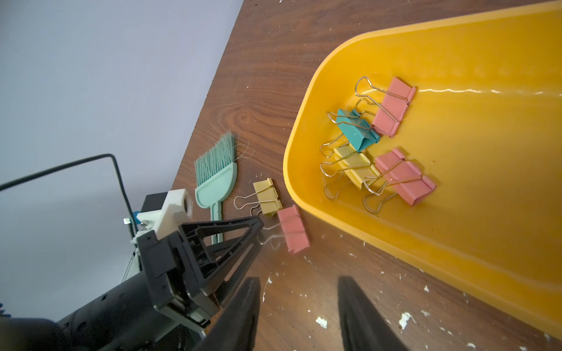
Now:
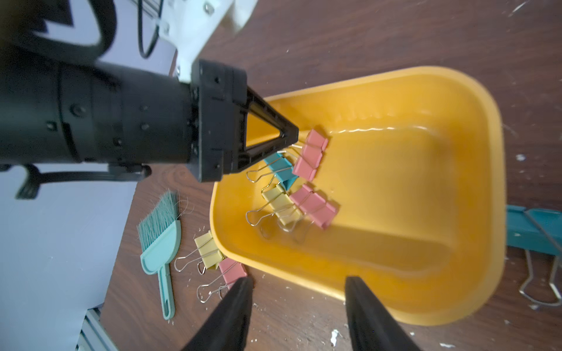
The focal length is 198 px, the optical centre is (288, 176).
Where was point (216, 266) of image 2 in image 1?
[272, 214]
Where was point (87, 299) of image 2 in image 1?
hidden
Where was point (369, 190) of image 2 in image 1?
[491, 170]
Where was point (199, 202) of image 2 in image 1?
[259, 149]
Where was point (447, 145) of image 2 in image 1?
out of view
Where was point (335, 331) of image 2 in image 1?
[407, 314]
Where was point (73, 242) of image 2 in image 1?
[140, 164]
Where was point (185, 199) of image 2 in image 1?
[244, 143]
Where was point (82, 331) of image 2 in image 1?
hidden
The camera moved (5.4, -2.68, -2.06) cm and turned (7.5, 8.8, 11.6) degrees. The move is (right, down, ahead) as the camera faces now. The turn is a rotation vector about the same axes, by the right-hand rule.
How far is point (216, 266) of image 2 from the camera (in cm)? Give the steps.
Match in image 1: (272, 214)
Lens distortion: small, but non-square pixels can throw off triangulation
Depth ≈ 28.8 cm
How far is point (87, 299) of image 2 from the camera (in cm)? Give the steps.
Match in image 1: hidden, so can't triangulate
Depth ≈ 47.1 cm
